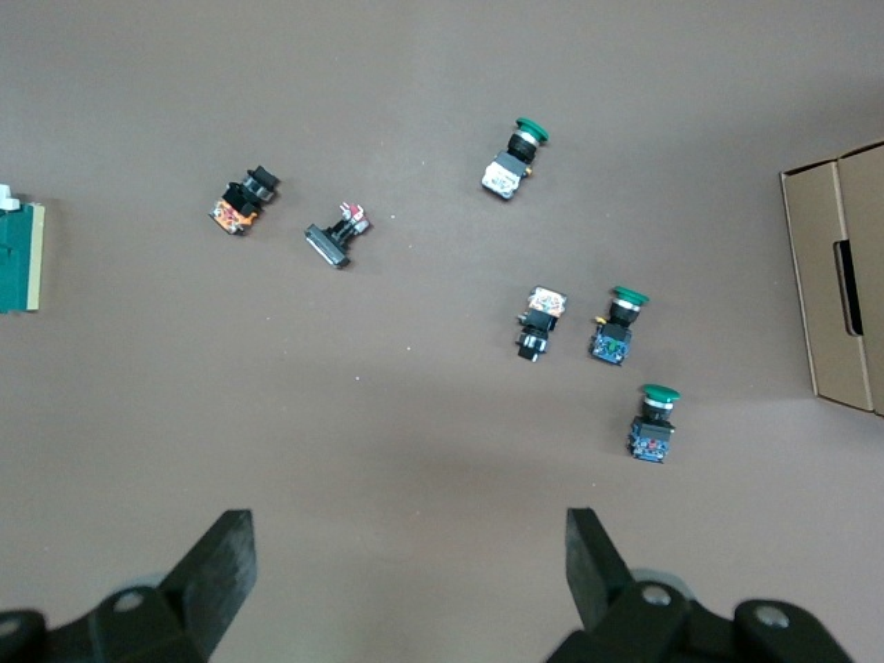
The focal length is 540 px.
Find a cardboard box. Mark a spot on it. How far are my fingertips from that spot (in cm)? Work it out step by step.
Where the fingertips would meet: pixel (410, 528), depth: about 16.4 cm
Cardboard box: pixel (833, 196), depth: about 48.0 cm
Ahead = object depth - fingertip depth = 48.0 - 16.4 = 31.6 cm
Right of the fingertips: about 36.3 cm
Down from the fingertips: about -18.4 cm
Straight-line distance = sqrt(ahead^2 + right^2 + down^2) = sqrt(31.6^2 + 36.3^2 + (-18.4)^2) = 51.5 cm
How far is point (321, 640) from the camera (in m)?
0.64
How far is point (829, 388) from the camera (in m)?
0.54
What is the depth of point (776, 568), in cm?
59.1
